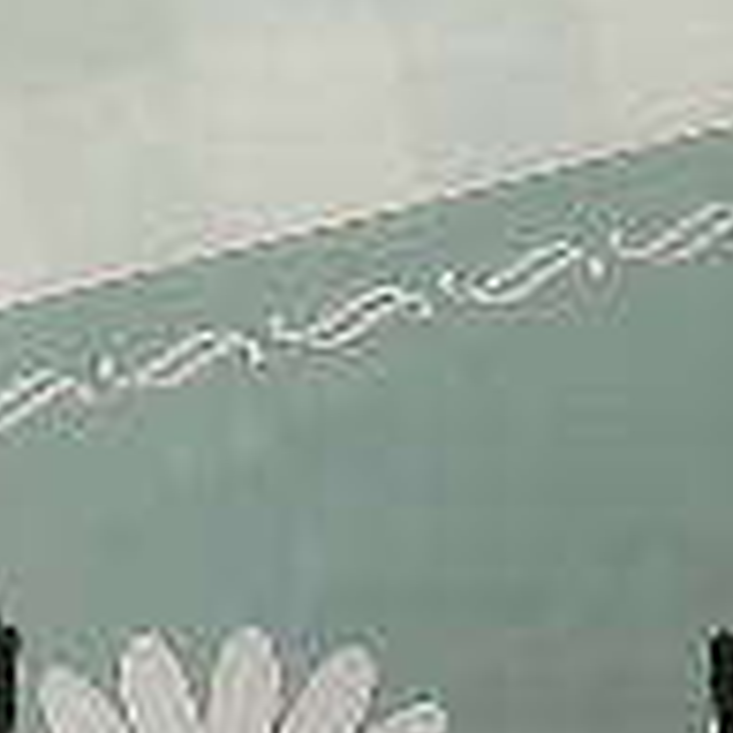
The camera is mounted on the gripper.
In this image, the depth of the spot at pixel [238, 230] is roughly 36 centimeters.
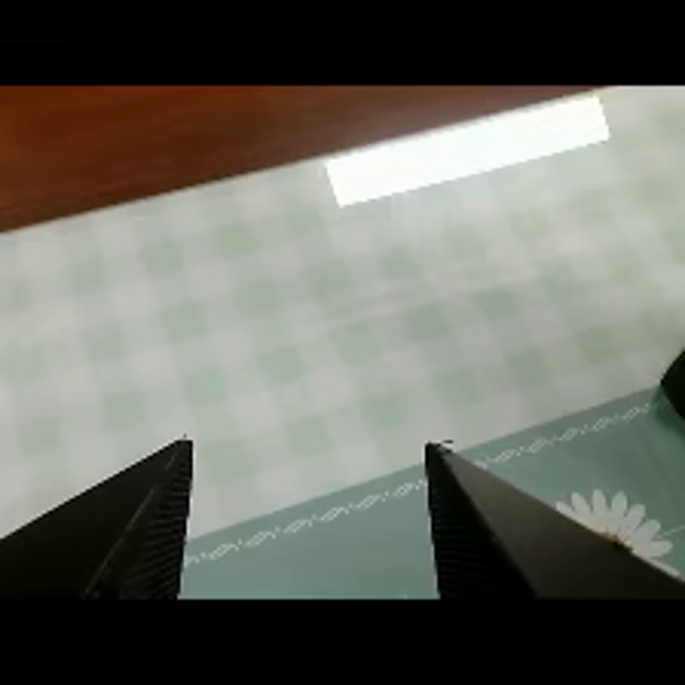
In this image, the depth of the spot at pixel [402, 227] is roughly 79 centimeters.
